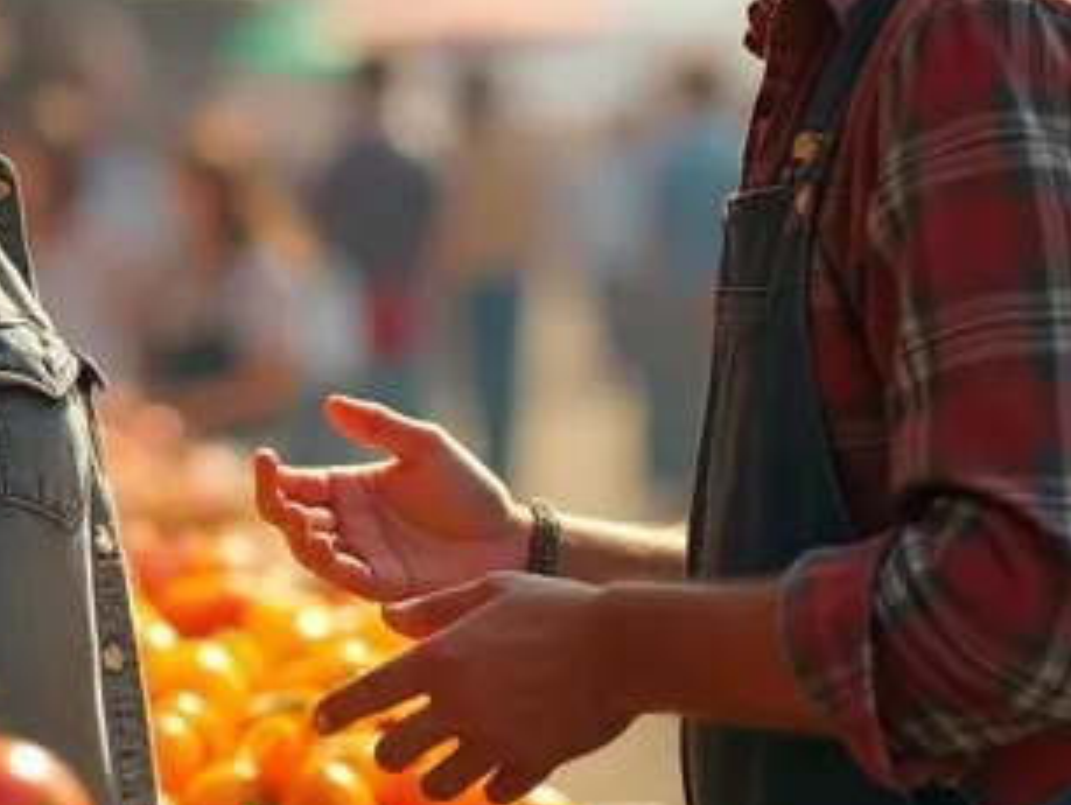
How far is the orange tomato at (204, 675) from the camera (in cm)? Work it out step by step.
Opposite edges: (149, 679), (246, 679)
Actual size ~ 12.3 cm
Apparent size = 246 - 149 = 97 px
Focal length ~ 3560 px
Depth = focal length * actual size / apparent size = 3560 * 12.3 / 97 = 451.4 cm
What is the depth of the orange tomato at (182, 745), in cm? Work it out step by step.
Opposite edges: (163, 705), (177, 797)
Actual size ~ 10.9 cm
Apparent size = sqrt((177 - 163)**2 + (797 - 705)**2) = 93 px
Depth = focal length * actual size / apparent size = 3560 * 10.9 / 93 = 417.2 cm
